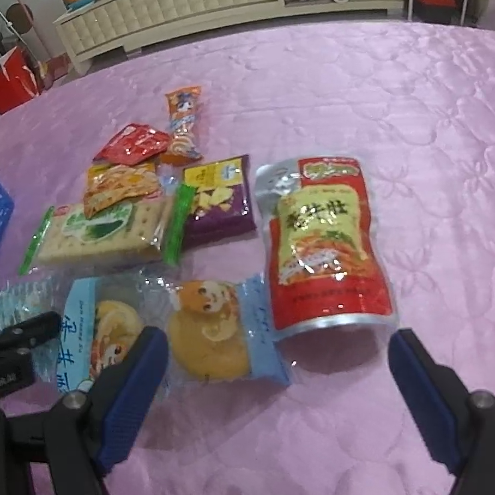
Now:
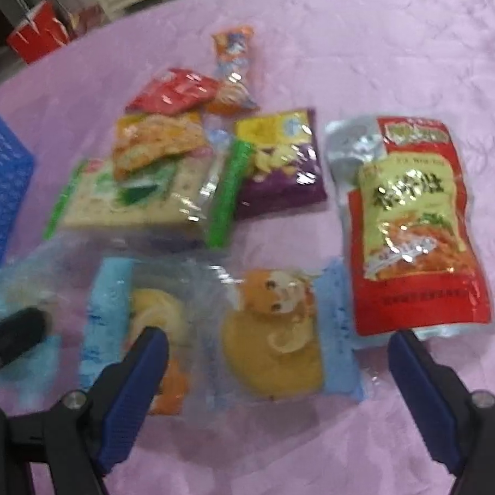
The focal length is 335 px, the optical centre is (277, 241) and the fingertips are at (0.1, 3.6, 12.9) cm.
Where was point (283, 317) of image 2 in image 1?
[213, 315]
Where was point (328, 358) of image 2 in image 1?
[252, 347]
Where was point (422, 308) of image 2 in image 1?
[323, 304]
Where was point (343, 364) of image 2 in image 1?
[266, 352]
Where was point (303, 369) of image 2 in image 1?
[233, 356]
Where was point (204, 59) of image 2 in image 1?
[159, 115]
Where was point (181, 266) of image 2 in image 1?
[133, 280]
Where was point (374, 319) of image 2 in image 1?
[286, 315]
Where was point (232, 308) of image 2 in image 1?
[174, 309]
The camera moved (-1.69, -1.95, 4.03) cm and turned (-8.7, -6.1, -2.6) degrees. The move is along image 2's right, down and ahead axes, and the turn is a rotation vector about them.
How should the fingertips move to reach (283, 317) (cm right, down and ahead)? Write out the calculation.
Match in image 1: (213, 315)
Lens distortion: small
With the camera's turn undone = (213, 315) rotated by (8.7, 6.1, 2.6) degrees = (248, 260)
Parallax in y = 260 - 317 = -57 px
Pixels from centre = 260 - 241 = 19 px
Depth = (focal length * move down - pixels from centre * move ahead) / parallax = (335 * (-1.95) - 19 * 4.03) / (-57) = (-653.25 - 76.57) / (-57) = -729.82 / (-57) = 12.8 cm
Right of the camera = (x - centre x) * depth / focal length = (283 - 277) * 12.8 / 335 = 0.2 cm
Down from the camera = (y - centre y) * depth / focal length = (317 - 241) * 12.8 / 335 = 2.9 cm
Offset = (right, down, depth) - fingertips = (0.2, 2.9, 12.8) - (0.1, 3.6, 12.9) = (0.1, -0.7, -0.1) cm
Between the fingers? yes
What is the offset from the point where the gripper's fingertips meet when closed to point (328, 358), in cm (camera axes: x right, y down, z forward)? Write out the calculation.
Match in image 1: (252, 347)
Lens distortion: small
With the camera's turn undone = (252, 347) rotated by (8.7, 6.1, 2.6) degrees = (285, 293)
Parallax in y = 293 - 358 = -65 px
Pixels from centre = 293 - 241 = 52 px
Depth = (focal length * move down - pixels from centre * move ahead) / parallax = (335 * (-1.95) - 52 * 4.03) / (-65) = (-653.25 - 209.56) / (-65) = -862.81 / (-65) = 13.3 cm
Right of the camera ~ 2.1 cm
Down from the camera ~ 4.9 cm
Offset = (right, down, depth) - fingertips = (2.1, 4.9, 13.3) - (0.1, 3.6, 12.9) = (2.0, 1.3, 0.4) cm
Between the fingers? maybe
